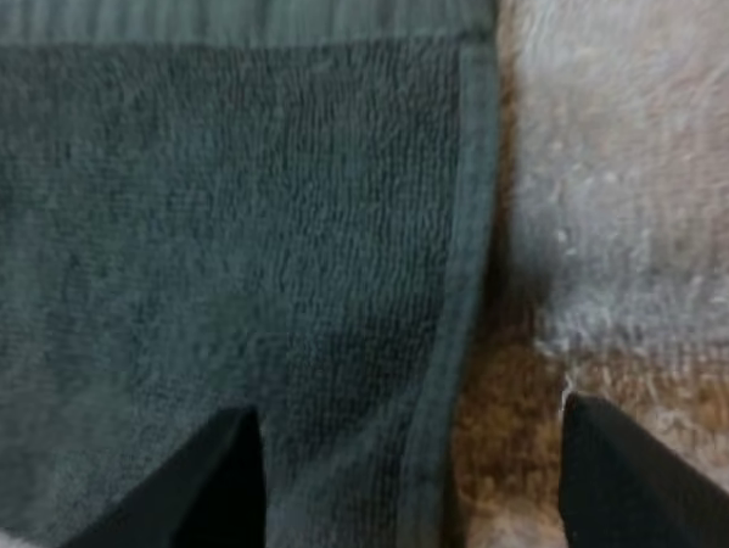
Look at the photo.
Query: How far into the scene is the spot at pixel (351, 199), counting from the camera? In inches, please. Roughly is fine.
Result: 7
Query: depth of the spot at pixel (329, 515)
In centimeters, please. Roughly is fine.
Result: 18
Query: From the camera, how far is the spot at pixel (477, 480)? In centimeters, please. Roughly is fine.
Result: 17
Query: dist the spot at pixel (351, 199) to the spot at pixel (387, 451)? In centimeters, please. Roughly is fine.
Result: 6
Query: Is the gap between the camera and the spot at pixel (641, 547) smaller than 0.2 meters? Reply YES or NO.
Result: YES.
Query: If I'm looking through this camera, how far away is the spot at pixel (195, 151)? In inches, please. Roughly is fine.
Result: 8
